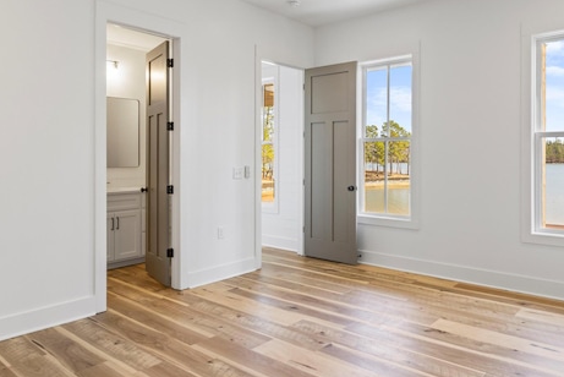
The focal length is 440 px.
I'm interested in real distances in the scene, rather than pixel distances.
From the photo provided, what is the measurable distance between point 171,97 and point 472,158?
302 cm

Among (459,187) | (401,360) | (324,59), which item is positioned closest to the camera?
(401,360)

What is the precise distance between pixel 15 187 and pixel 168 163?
1376mm

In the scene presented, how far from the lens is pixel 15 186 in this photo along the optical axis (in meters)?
3.20

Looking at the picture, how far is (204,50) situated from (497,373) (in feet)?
11.9

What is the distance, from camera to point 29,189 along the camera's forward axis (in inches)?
129

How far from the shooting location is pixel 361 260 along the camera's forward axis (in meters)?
5.30

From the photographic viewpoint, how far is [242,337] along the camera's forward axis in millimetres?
3178

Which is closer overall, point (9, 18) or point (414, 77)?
point (9, 18)

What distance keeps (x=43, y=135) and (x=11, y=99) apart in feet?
1.03

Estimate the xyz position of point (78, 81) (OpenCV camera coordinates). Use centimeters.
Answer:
(-158, -84, 348)

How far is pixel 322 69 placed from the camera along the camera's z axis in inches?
211

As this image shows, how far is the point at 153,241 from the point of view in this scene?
468 cm

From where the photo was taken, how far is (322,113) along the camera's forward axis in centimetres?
541

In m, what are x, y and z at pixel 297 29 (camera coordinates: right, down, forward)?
(0.20, -1.97, 5.39)

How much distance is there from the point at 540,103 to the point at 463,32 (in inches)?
40.8

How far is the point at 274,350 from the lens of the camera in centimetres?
295

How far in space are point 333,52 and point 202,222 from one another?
8.81 ft

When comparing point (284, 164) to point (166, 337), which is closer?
point (166, 337)

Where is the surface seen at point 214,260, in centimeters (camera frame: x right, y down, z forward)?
(-68, 72, 458)

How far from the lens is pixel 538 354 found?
2825mm

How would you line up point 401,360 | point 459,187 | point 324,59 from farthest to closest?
point 324,59 > point 459,187 > point 401,360
